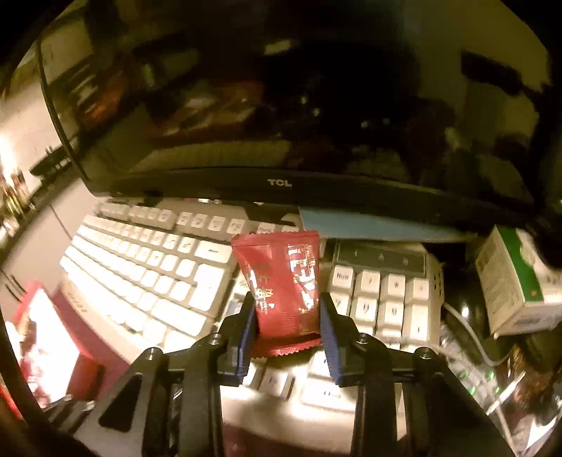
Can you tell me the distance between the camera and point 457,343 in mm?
117

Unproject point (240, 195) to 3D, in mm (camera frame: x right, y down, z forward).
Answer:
(-39, -40, 182)

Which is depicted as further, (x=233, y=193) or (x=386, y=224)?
(x=233, y=193)

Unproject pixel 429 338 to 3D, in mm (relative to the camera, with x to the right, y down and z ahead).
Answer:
(91, 62, 105)

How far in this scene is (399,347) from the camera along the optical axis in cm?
10.6

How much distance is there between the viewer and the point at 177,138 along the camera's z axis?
0.146 meters

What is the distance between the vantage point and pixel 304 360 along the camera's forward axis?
0.113 metres

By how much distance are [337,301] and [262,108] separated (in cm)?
12.9

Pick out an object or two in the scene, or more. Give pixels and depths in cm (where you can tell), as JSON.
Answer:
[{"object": "green-and-white carton", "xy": [516, 281]}, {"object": "dark TCL monitor", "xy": [281, 148], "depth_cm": 13.7}, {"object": "red snack sachet", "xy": [285, 278], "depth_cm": 11.4}]

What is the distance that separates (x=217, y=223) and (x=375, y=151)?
132 millimetres

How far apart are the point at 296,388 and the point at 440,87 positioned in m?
0.187

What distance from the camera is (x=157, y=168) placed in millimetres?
177

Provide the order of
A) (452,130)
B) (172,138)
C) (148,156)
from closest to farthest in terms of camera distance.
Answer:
(452,130) → (172,138) → (148,156)

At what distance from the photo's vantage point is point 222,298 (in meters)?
0.141

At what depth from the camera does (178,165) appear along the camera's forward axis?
169mm

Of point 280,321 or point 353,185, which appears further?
point 353,185

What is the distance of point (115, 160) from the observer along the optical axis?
177 millimetres

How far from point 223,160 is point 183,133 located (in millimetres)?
42
